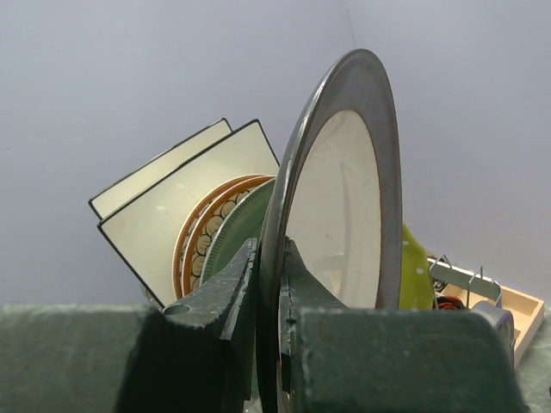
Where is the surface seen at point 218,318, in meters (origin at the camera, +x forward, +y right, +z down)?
(0.066, -0.012, 0.022)

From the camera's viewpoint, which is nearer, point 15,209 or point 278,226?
point 278,226

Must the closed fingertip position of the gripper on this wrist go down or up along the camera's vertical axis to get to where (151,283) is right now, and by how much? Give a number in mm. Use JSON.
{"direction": "down", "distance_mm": 64}

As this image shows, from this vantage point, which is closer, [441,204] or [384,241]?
[384,241]

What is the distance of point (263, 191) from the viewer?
0.296m

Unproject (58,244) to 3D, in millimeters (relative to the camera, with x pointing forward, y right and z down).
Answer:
(546, -364, 65)

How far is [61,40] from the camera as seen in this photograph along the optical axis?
0.477 m

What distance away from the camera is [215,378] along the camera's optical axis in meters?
0.063

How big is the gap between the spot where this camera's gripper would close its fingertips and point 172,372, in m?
0.102

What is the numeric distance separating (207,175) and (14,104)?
12.80 inches

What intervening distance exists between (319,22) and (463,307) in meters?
0.623

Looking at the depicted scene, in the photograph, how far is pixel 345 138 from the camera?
19.2 cm

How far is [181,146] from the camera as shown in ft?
1.513

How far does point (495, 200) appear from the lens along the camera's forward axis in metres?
0.635

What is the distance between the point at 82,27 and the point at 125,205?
327 mm

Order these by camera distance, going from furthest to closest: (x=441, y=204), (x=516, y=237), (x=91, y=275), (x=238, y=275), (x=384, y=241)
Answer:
(x=441, y=204) → (x=516, y=237) → (x=91, y=275) → (x=384, y=241) → (x=238, y=275)

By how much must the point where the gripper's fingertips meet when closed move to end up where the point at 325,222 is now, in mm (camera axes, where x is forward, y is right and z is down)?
(47, 31, -8)

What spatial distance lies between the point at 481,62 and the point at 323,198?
495 mm

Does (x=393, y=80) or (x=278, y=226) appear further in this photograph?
(x=393, y=80)

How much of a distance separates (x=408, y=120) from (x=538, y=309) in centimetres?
42.9

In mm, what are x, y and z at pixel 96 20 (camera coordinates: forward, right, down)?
(491, -272, -271)

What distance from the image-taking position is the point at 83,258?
1.867ft

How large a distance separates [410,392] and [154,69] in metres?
0.607

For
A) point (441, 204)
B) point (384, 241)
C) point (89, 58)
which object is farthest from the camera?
point (441, 204)

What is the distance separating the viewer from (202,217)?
1.077 feet

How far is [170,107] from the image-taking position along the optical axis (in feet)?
1.879

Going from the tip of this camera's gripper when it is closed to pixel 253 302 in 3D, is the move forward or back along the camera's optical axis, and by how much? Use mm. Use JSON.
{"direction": "back", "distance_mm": 44}
